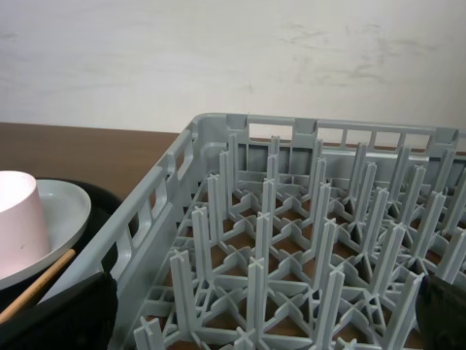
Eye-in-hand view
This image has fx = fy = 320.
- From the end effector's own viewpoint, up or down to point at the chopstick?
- down
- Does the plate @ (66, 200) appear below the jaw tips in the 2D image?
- no
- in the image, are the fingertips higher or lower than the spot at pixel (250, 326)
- higher
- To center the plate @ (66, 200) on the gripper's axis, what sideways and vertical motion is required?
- left 25.5 cm; down 12.5 cm
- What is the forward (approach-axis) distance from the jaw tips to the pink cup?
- 15.2 cm
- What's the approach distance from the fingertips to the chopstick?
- 13.4 cm
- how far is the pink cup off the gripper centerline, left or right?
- left 23.3 cm
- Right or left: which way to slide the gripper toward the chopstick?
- left
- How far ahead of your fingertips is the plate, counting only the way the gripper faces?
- 27.5 cm
